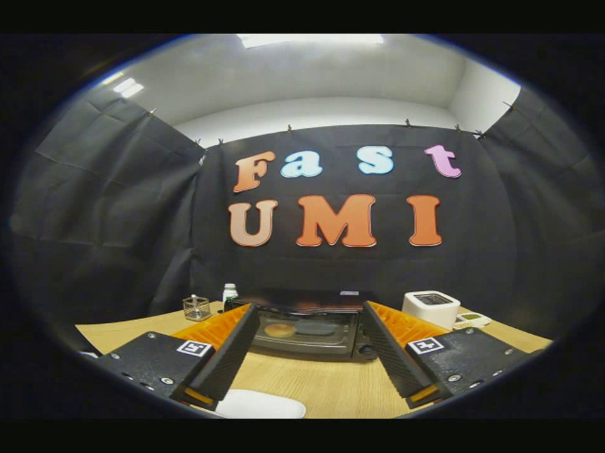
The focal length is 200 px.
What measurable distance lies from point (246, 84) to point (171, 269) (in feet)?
7.34

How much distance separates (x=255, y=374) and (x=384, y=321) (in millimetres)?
411

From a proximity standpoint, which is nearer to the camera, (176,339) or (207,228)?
(176,339)

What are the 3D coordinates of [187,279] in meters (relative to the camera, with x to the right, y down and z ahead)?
(-0.701, 0.364, 1.047)

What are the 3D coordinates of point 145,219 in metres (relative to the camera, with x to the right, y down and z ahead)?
(-0.849, -0.050, 0.844)

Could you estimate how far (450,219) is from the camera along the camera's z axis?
2.398 ft

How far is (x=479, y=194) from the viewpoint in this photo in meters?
0.70

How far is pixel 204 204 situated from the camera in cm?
110.1

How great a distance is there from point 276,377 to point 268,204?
0.83m

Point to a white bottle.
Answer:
(229, 292)

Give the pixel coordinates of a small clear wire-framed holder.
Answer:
(196,307)

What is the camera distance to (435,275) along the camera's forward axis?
704mm

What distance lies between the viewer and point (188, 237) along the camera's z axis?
1104 mm

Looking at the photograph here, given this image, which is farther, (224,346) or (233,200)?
(233,200)

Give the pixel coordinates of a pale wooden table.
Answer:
(317, 384)

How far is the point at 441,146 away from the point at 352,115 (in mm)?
1256

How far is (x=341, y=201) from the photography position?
0.88m

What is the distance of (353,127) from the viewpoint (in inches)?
36.65

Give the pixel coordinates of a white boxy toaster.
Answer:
(431,307)

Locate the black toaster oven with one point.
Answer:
(309, 332)

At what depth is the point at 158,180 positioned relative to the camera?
36.58 inches

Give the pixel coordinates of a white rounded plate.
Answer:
(261, 406)

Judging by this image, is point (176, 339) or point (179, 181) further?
point (179, 181)
